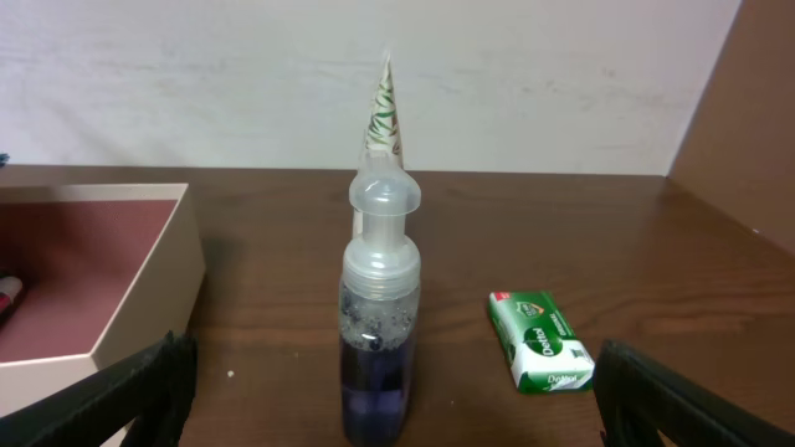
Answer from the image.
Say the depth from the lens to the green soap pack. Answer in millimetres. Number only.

281

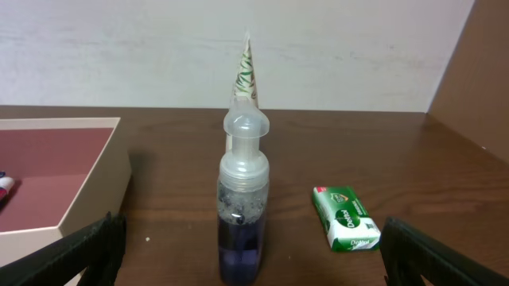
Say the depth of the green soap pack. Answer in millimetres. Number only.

281

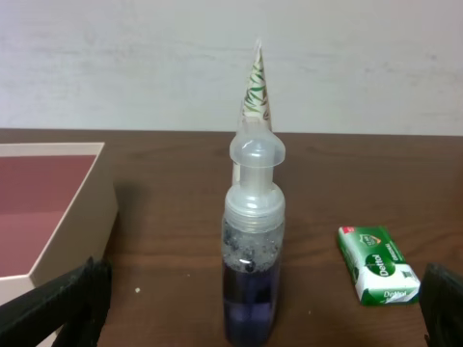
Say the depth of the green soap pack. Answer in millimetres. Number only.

281

